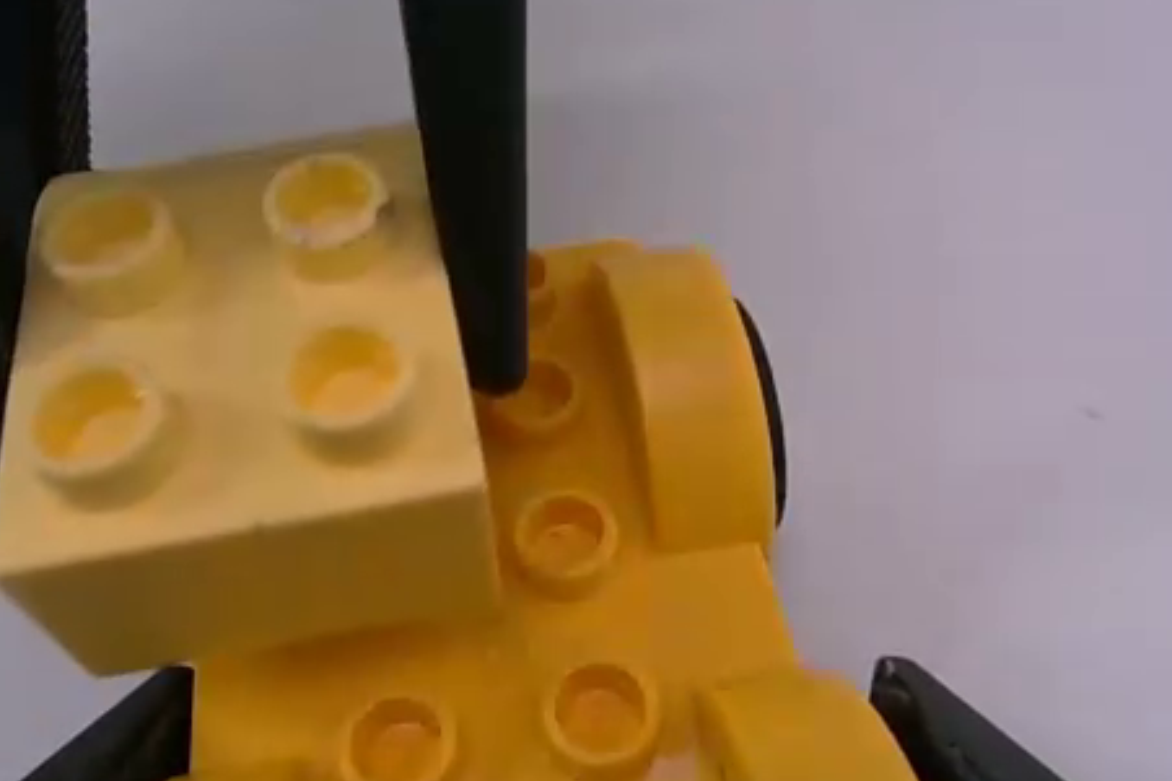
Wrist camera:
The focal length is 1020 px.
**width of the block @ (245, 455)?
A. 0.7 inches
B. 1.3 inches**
B. 1.3 inches

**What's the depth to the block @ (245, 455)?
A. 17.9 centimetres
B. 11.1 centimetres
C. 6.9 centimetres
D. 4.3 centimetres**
C. 6.9 centimetres

